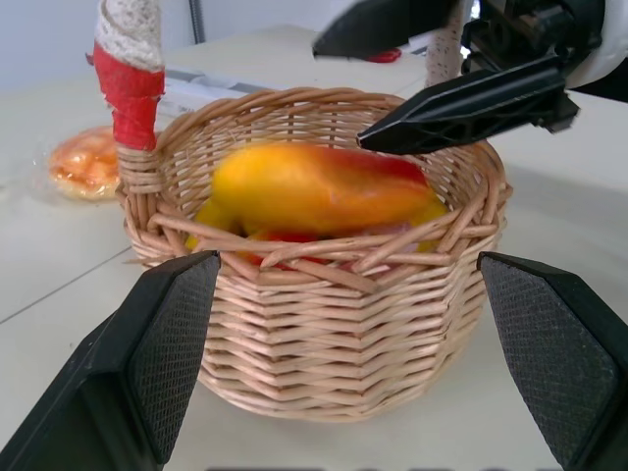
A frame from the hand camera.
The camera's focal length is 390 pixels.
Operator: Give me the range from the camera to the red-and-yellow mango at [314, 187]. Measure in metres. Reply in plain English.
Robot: In camera coordinates, the red-and-yellow mango at [314, 187] has a depth of 0.200 m.
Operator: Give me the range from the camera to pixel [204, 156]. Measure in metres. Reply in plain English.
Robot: In camera coordinates, pixel [204, 156] has a depth of 0.265 m.
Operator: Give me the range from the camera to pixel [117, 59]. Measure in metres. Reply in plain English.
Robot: In camera coordinates, pixel [117, 59] has a depth of 0.124 m.
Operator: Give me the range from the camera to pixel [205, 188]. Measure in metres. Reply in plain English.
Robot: In camera coordinates, pixel [205, 188] has a depth of 0.271 m.
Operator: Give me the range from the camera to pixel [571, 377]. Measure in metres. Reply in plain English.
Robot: In camera coordinates, pixel [571, 377] has a depth of 0.067 m.
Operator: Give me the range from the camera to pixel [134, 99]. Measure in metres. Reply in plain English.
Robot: In camera coordinates, pixel [134, 99] has a depth of 0.132 m.
